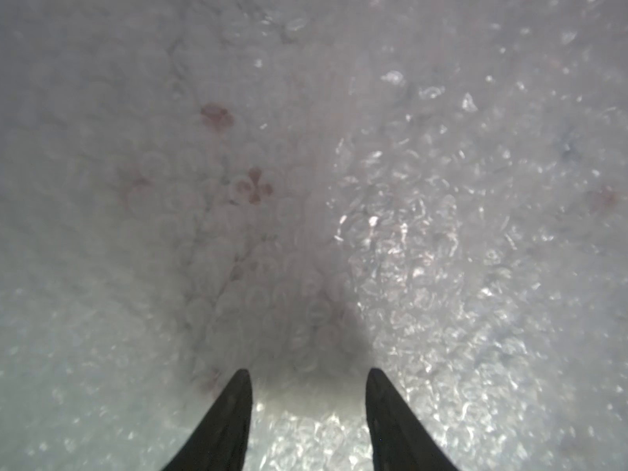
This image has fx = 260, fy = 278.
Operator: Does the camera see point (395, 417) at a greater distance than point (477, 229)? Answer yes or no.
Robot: No.
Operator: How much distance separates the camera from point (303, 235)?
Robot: Depth: 9.5 centimeters.
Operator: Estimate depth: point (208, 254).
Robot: I'd say 9.6 centimeters.
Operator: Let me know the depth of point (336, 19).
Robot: 8.6 centimeters from the camera.
